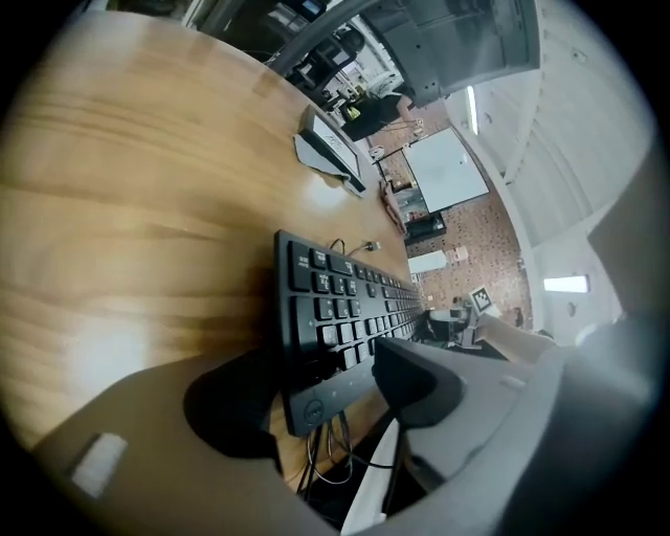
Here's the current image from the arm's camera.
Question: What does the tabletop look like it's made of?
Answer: It looks like wood, or a wood-grain laminate.

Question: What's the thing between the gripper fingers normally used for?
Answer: It's for typing text and commands into a computer.

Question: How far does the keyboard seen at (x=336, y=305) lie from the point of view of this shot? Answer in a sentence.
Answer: Looking through the camera, the keyboard seen at (x=336, y=305) is about 12 centimetres away.

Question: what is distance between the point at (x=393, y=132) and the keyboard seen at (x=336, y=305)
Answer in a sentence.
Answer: Taking depth into account, the point at (x=393, y=132) and the keyboard seen at (x=336, y=305) are 482 centimetres apart.

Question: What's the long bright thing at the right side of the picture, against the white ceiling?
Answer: It's a ceiling light that's switched on.

